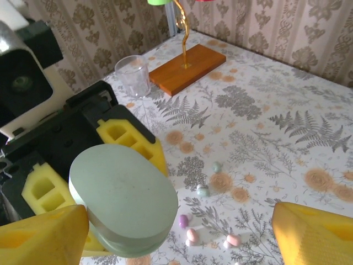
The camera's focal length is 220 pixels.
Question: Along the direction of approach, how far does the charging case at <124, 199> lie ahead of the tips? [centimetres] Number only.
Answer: 0.6

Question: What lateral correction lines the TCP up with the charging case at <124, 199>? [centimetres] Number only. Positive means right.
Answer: -2.5

